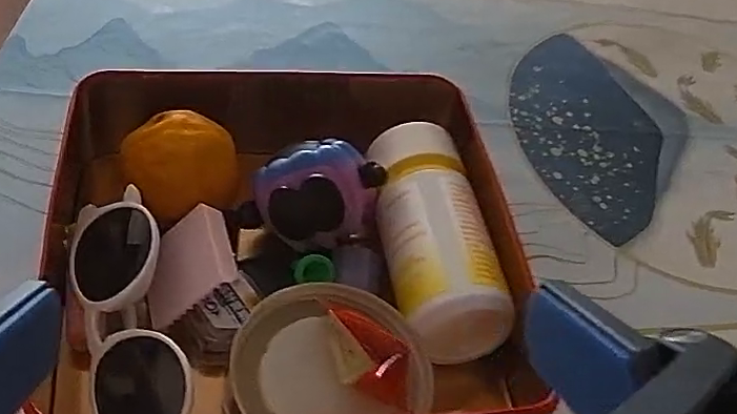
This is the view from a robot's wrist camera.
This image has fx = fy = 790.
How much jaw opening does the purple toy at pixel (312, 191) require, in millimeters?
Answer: About 51 millimeters.
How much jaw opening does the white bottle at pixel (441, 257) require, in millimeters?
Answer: About 44 millimeters.
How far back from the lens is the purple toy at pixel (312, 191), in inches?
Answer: About 12.8 inches.
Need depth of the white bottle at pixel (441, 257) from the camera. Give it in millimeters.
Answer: About 303 millimeters.
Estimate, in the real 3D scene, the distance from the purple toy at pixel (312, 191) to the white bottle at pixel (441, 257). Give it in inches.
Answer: About 2.4 inches.
